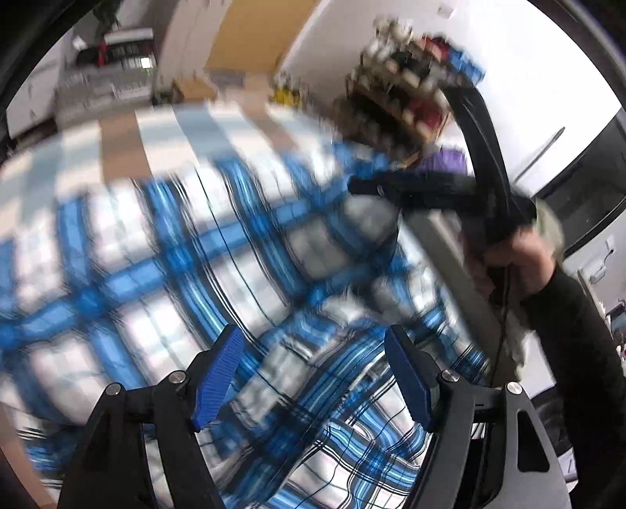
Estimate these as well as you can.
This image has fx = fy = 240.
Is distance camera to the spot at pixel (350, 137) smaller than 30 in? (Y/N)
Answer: N
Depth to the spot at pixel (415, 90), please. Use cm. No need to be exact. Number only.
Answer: 94
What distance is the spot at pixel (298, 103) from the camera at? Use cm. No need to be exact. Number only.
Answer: 133
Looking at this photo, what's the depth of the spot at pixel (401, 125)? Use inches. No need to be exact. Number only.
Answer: 45
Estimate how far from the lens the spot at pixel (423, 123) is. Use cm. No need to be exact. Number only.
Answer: 100
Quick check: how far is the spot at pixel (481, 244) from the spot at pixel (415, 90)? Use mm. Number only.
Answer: 1248
